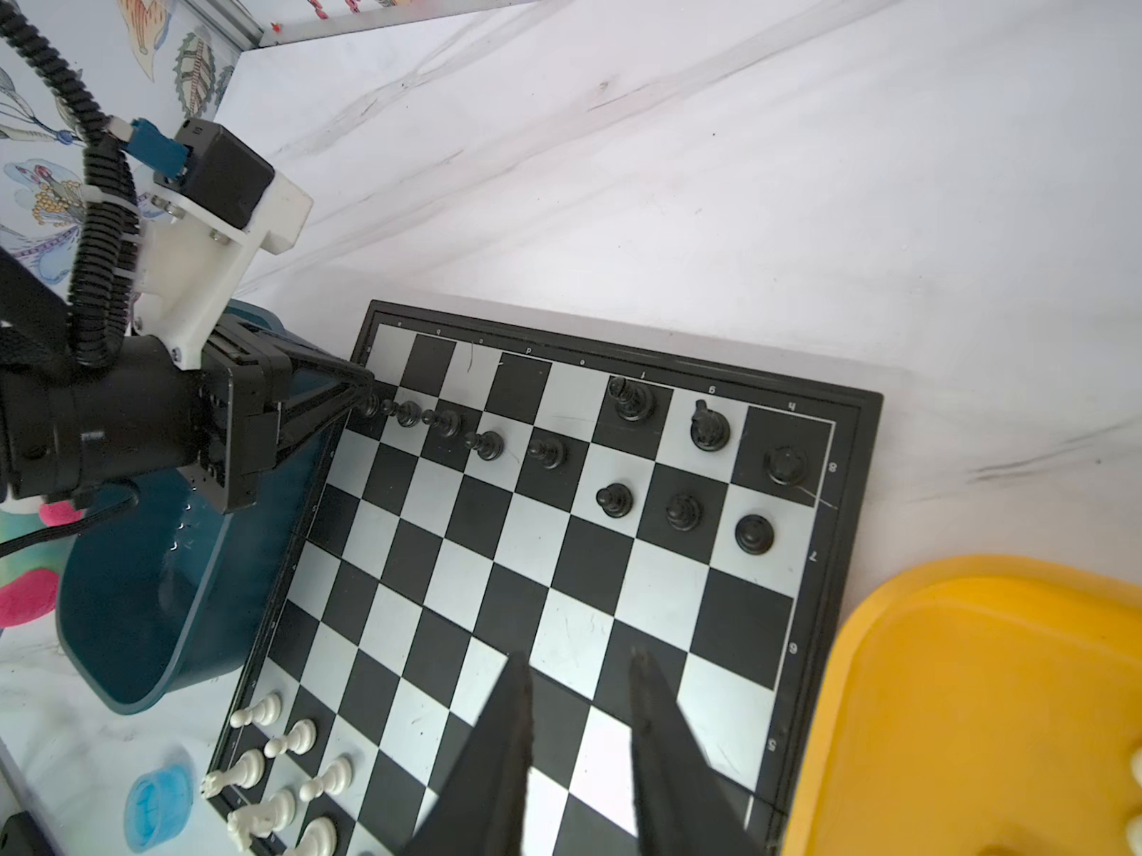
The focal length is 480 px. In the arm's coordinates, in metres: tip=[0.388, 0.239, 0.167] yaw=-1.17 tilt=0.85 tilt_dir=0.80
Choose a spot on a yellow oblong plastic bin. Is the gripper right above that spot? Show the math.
Yellow oblong plastic bin: at (1008, 670)
Where the gripper would land: (691, 612)
Gap right in the image ≈ 0.114 m
Gap up in the image ≈ -0.017 m
Image right, in the arm's axes = (cos(yaw), sin(yaw)) = (cos(-1.17), sin(-1.17)) = (0.390, -0.921)
Image up, in the arm's axes = (-sin(yaw), cos(yaw)) = (0.921, 0.390)
Move = gap right * image right + gap up * image up = 0.114 * (0.390, -0.921) + (-0.017) * (0.921, 0.390) = (0.029, -0.112) m
Target = tip + move = (0.388, 0.239) + (0.029, -0.112) = (0.417, 0.127) m
Distance to move = sqrt(0.029^2 + (-0.112)^2) = 0.116 m
Lined up (within 0.02 m)? 0.116 >= 0.02, so no
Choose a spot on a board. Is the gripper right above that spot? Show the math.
Board: at (466, 560)
Where the gripper would land: (691, 612)
Gap right in the image ≈ -0.121 m
Gap up in the image ≈ 0.022 m
Image right, in the arm's axes = (cos(yaw), sin(yaw)) = (cos(-1.17), sin(-1.17)) = (0.390, -0.921)
Image up, in the arm's axes = (-sin(yaw), cos(yaw)) = (0.921, 0.390)
Move = gap right * image right + gap up * image up = -0.121 * (0.390, -0.921) + 0.022 * (0.921, 0.390) = (-0.027, 0.120) m
Target = tip + move = (0.388, 0.239) + (-0.027, 0.120) = (0.361, 0.359) m
Distance to move = sqrt((-0.027)^2 + 0.120^2) = 0.123 m
Lined up (within 0.02 m)? 0.123 >= 0.02, so no
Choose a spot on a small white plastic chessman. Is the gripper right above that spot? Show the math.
Small white plastic chessman: at (243, 774)
Where the gripper would land: (691, 612)
Gap right in the image ≈ -0.265 m
Gap up in the image ≈ -0.091 m
Image right, in the arm's axes = (cos(yaw), sin(yaw)) = (cos(-1.17), sin(-1.17)) = (0.390, -0.921)
Image up, in the arm's axes = (-sin(yaw), cos(yaw)) = (0.921, 0.390)
Move = gap right * image right + gap up * image up = -0.265 * (0.390, -0.921) + (-0.091) * (0.921, 0.390) = (-0.187, 0.209) m
Target = tip + move = (0.388, 0.239) + (-0.187, 0.209) = (0.201, 0.448) m
Distance to move = sqrt((-0.187)^2 + 0.209^2) = 0.280 m
Lined up (within 0.02 m)? 0.280 >= 0.02, so no
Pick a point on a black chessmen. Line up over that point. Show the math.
Black chessmen: at (709, 432)
Where the gripper would land: (691, 612)
Gap right in the image ≈ 0.017 m
Gap up in the image ≈ 0.070 m
Image right, in the arm's axes = (cos(yaw), sin(yaw)) = (cos(-1.17), sin(-1.17)) = (0.390, -0.921)
Image up, in the arm's axes = (-sin(yaw), cos(yaw)) = (0.921, 0.390)
Move = gap right * image right + gap up * image up = 0.017 * (0.390, -0.921) + 0.070 * (0.921, 0.390) = (0.071, 0.012) m
Target = tip + move = (0.388, 0.239) + (0.071, 0.012) = (0.459, 0.251) m
Distance to move = sqrt(0.071^2 + 0.012^2) = 0.072 m
Already lined up (within 0.02 m)? 0.072 >= 0.02, so no
